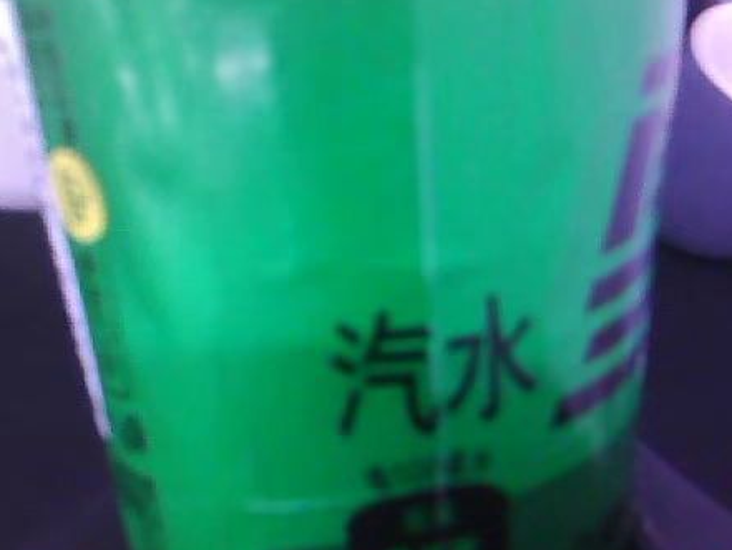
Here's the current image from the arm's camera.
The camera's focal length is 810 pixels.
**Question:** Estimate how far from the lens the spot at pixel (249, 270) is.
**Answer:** 5.7 cm

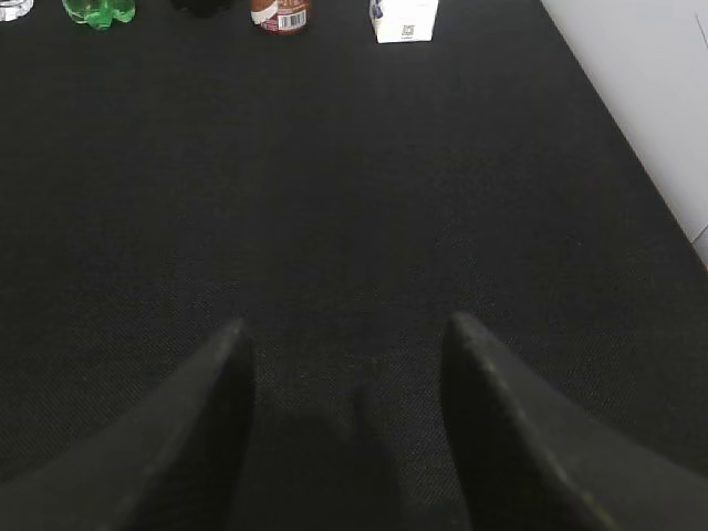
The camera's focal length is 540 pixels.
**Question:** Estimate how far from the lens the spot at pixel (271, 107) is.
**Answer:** 42.1 cm

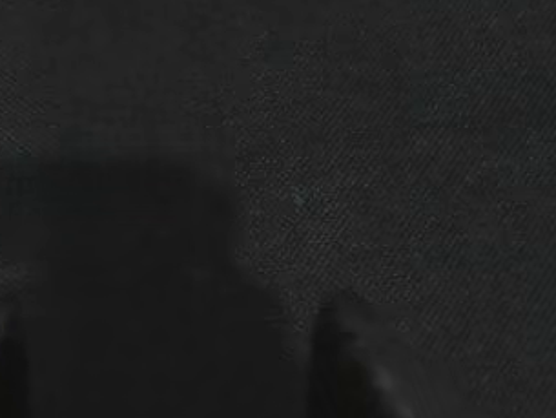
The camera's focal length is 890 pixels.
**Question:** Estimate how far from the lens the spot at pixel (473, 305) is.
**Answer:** 26.0 cm

